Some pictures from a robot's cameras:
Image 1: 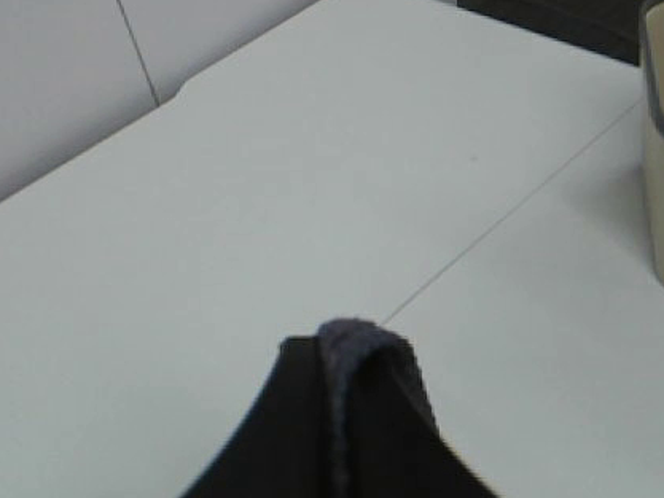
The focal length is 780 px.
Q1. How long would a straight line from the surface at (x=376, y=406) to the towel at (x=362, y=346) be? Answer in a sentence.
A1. Between the surface at (x=376, y=406) and the towel at (x=362, y=346), the distance is 0.017 metres.

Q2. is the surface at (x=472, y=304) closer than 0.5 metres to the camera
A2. nope

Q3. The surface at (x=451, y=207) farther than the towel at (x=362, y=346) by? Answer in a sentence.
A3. The depth offset of the surface at (x=451, y=207) relative to the towel at (x=362, y=346) is 0.830 metres.

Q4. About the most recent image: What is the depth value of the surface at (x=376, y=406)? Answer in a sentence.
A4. The camera is separated from the surface at (x=376, y=406) by 0.096 metres.

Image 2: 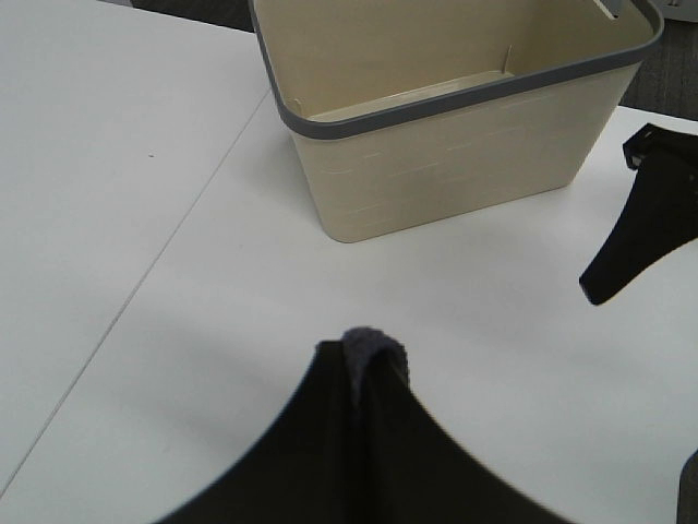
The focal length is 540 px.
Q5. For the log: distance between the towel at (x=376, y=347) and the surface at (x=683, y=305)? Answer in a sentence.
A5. Going straight from the towel at (x=376, y=347) to the surface at (x=683, y=305) covers 0.559 metres.

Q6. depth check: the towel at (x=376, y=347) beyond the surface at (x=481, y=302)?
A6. nope

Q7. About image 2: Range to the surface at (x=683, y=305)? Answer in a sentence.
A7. From the lens, the surface at (x=683, y=305) is about 0.555 metres away.

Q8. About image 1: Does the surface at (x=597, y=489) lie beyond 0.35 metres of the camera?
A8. yep

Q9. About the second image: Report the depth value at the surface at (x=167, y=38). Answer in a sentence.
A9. In camera coordinates, the surface at (x=167, y=38) has a depth of 0.860 metres.

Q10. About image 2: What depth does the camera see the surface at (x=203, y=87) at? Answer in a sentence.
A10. As far as I can tell, the surface at (x=203, y=87) is 0.792 metres from the camera.

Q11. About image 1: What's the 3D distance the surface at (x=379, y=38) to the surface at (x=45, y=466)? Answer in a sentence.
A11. The real-world distance between the surface at (x=379, y=38) and the surface at (x=45, y=466) is approximately 0.784 metres.

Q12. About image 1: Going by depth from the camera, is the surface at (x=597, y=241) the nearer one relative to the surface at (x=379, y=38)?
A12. yep

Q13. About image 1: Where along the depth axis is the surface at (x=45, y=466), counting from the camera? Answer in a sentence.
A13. As far as I can tell, the surface at (x=45, y=466) is 0.795 metres from the camera.

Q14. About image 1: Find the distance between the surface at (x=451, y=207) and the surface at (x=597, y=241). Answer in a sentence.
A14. In the real scene, the surface at (x=451, y=207) and the surface at (x=597, y=241) are separated by 0.171 metres, point to point.

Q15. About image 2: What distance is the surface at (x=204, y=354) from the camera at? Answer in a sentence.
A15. From the lens, the surface at (x=204, y=354) is about 0.572 metres away.

